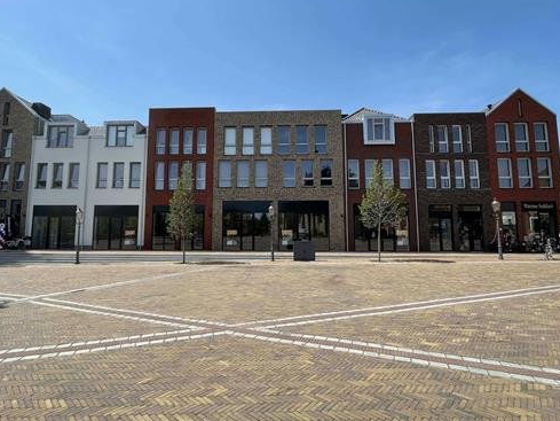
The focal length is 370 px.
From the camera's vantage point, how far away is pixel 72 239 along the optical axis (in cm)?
3093

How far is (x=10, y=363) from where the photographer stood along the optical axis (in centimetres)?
485

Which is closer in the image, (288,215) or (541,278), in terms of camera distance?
(541,278)

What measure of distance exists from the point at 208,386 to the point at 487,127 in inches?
1325

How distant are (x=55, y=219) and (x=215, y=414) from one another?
33190mm

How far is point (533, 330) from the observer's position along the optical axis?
6.73 meters

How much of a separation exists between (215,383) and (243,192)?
26.8 meters

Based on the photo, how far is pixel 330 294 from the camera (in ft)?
34.5

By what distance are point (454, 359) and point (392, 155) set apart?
27697 mm

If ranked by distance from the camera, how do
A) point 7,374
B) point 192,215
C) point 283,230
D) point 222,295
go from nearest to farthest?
point 7,374 < point 222,295 < point 192,215 < point 283,230

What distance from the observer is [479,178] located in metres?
31.0

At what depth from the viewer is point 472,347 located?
5804mm

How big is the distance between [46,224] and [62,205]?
6.93ft

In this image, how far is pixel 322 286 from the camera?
39.6ft

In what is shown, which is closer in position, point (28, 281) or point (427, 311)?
point (427, 311)

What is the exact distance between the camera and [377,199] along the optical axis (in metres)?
23.8

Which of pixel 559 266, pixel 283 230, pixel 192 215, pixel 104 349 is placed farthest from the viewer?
pixel 283 230

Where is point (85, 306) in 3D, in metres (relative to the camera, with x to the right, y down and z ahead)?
(-4.66, 2.30, 8.65)

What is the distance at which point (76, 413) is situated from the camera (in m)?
3.54

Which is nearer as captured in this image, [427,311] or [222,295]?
[427,311]

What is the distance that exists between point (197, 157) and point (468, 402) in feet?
97.1

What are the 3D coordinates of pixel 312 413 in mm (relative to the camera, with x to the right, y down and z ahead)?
(305, 1968, 3660)

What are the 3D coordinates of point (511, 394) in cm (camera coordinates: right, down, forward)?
(248, 197, 417)
